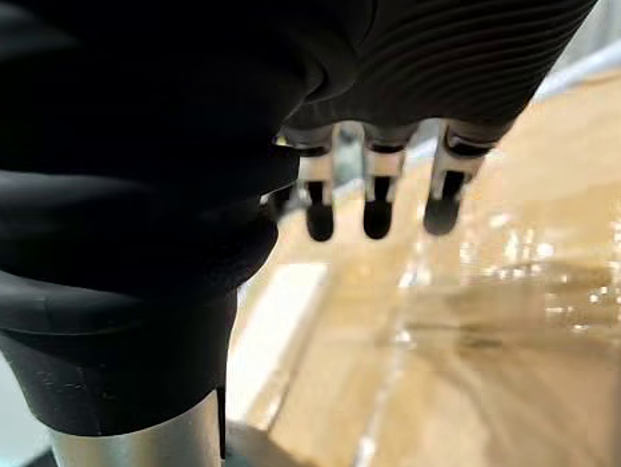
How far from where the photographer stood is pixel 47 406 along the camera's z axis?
0.066 metres

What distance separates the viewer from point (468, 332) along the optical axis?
0.487 feet

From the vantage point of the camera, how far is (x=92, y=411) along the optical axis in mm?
64

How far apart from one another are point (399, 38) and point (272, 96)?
0.027 m

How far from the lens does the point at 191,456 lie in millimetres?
84

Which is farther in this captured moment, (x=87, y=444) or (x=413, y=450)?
(x=413, y=450)

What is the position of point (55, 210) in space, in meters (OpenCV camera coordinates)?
(-0.031, -0.003, 0.050)

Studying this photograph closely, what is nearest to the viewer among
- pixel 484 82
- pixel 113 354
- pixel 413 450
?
pixel 113 354

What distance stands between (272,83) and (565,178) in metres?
0.146

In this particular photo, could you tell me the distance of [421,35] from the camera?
7.2 centimetres

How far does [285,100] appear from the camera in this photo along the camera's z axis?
64 millimetres

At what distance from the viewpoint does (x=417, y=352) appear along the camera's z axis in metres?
0.162

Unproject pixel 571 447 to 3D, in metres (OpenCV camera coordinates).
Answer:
(0.071, 0.058, 0.102)

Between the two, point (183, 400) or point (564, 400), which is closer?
point (183, 400)

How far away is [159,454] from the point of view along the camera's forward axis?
0.073 metres

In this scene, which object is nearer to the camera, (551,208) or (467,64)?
(467,64)

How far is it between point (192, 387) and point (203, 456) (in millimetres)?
28

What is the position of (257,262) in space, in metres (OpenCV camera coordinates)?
(-0.009, 0.005, 0.072)

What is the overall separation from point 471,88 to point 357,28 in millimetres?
33

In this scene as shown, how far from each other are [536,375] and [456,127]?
8.0 centimetres

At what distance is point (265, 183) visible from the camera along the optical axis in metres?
0.066

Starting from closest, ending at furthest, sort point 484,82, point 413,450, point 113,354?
point 113,354, point 484,82, point 413,450
